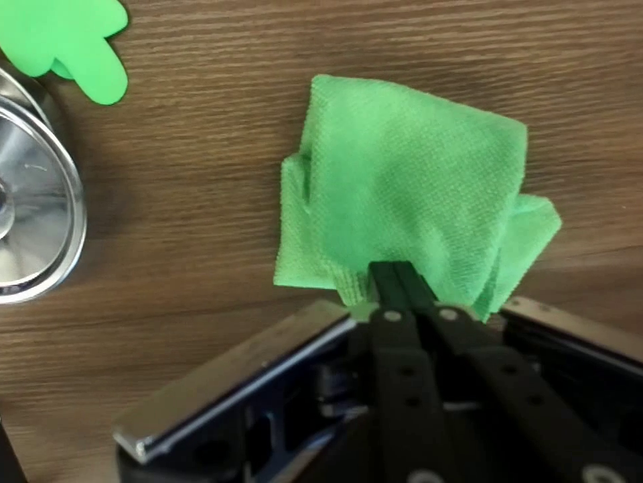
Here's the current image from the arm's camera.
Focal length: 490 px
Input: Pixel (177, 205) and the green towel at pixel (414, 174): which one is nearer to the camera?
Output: The green towel at pixel (414, 174), it seems.
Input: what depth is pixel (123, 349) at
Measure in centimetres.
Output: Its depth is about 29.1cm.
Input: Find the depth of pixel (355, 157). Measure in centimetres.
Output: I'd estimate 21.0cm.
